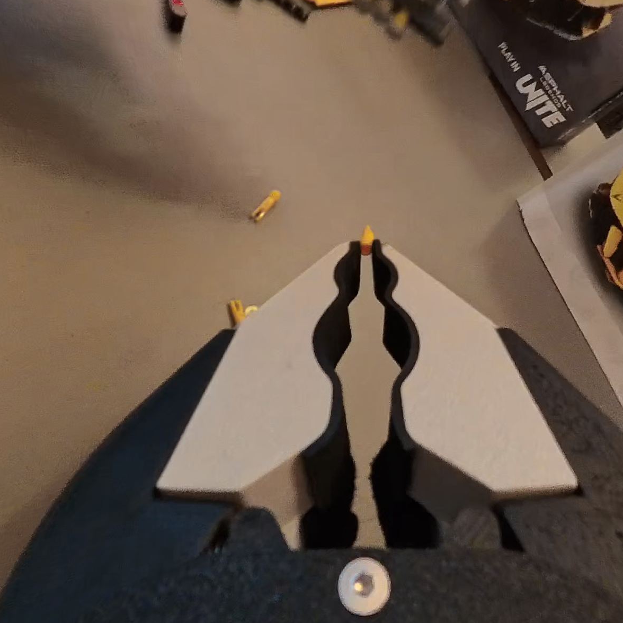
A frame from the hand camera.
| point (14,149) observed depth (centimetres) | 19.0 |
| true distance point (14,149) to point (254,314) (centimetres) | 15.3 |
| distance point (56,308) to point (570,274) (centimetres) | 32.0 |
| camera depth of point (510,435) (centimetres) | 6.9 |
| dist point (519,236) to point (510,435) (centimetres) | 29.1 |
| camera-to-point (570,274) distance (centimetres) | 30.2 |
